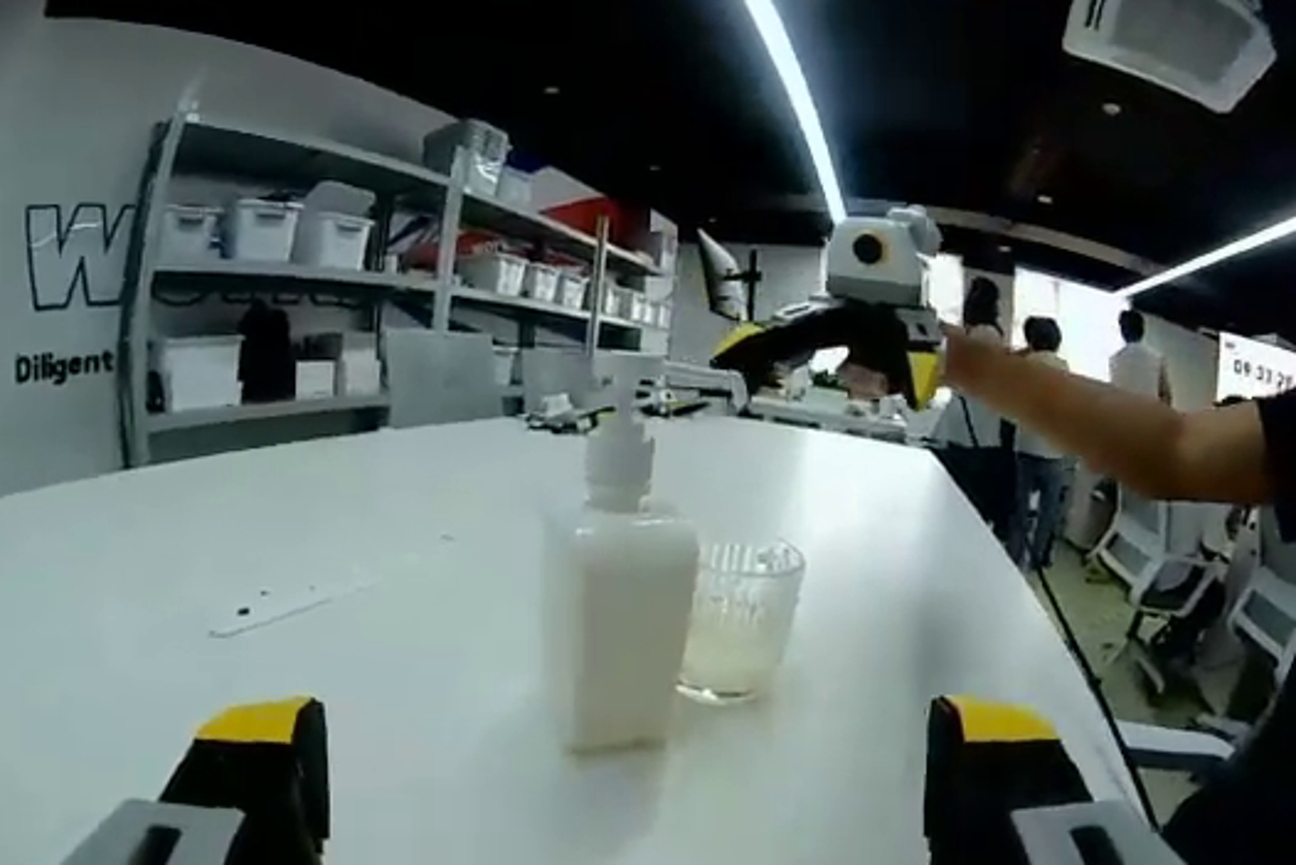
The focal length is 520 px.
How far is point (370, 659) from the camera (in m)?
0.278
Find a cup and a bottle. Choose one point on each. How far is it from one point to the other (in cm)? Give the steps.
Cup: pixel (750, 582), depth ≈ 25.7 cm
Bottle: pixel (619, 553), depth ≈ 21.3 cm
Offset in the image plane ≈ 7.0 cm
Depth offset = 25.7 − 21.3 = 4.4 cm
Distance = √(offset in the image plane² + depth offset²) = √(7.0² + 4.4²) = 8.3 cm
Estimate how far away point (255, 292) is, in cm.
190.4
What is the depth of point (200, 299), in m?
1.696
